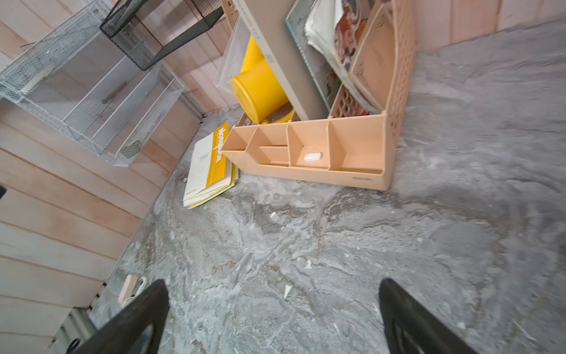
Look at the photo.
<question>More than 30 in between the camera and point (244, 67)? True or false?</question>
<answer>false</answer>
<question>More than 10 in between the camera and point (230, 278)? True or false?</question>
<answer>true</answer>
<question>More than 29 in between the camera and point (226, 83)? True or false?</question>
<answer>false</answer>
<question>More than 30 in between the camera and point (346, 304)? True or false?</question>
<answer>false</answer>
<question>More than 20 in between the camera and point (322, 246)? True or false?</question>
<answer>false</answer>
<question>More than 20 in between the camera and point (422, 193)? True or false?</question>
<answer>false</answer>
